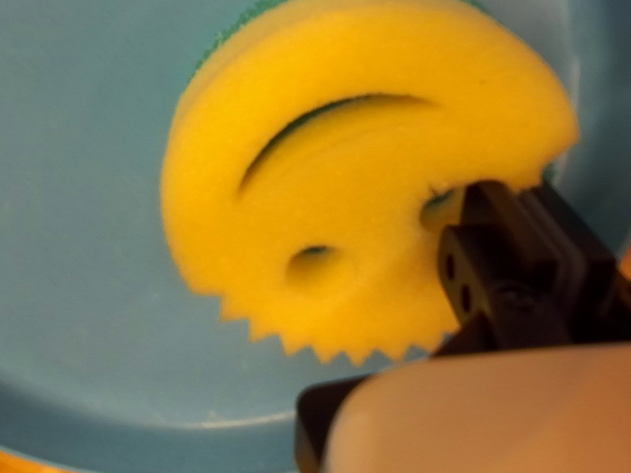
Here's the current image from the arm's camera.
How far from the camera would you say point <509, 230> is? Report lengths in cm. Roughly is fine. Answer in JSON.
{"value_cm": 13}
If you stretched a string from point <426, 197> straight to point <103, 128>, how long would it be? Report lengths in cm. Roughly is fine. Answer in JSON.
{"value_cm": 9}
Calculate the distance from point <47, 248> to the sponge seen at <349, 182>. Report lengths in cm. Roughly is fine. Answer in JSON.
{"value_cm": 11}
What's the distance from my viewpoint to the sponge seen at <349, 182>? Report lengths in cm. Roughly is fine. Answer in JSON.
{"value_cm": 15}
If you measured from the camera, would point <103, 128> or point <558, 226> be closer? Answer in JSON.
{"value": "point <558, 226>"}
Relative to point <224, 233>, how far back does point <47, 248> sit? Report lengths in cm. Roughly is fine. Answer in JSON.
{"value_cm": 4}
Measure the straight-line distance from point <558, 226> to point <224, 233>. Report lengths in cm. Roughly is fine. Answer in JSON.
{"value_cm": 7}
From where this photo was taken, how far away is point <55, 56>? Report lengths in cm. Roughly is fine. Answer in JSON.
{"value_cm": 16}
